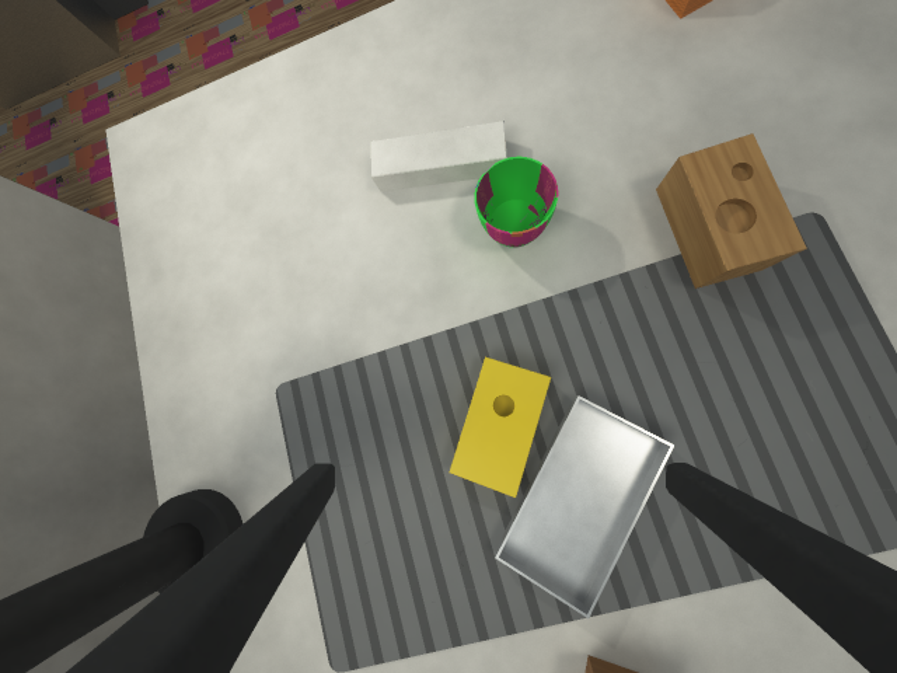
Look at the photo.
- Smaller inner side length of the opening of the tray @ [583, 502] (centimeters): 7.3
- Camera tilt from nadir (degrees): 13
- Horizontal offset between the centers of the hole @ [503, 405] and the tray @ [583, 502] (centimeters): 9.3
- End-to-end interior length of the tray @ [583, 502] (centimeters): 13.8
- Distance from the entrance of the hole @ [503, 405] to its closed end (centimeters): 1.3
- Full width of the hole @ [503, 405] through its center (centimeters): 1.8
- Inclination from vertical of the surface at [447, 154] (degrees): 90
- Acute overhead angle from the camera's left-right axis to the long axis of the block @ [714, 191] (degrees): 76
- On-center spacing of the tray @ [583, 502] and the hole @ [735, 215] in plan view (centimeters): 23.8
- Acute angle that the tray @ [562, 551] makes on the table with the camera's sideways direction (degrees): 61
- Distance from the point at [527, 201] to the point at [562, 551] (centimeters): 30.1
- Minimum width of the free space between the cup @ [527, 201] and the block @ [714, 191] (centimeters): 9.2
